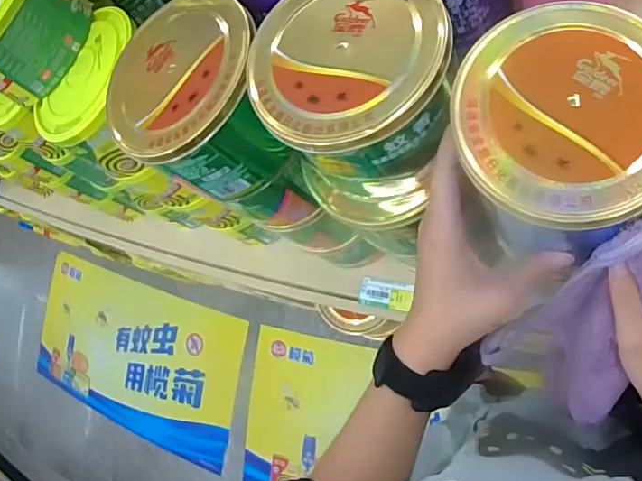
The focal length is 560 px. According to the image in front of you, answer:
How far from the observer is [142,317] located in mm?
1834

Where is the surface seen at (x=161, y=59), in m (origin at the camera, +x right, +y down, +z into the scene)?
(-0.134, -0.131, 0.409)

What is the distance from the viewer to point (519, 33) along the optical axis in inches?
11.46

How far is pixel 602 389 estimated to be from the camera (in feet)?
1.11

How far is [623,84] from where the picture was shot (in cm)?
26.0

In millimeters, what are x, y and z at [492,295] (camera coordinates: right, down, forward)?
(107, 36, 339)

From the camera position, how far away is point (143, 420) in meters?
1.76

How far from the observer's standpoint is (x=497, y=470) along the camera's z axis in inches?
11.97

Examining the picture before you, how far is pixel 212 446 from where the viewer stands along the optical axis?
5.368 feet

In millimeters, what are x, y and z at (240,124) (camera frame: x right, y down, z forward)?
(-69, -91, 448)

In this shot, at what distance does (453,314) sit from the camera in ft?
1.14

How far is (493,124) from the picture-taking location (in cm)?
28.6
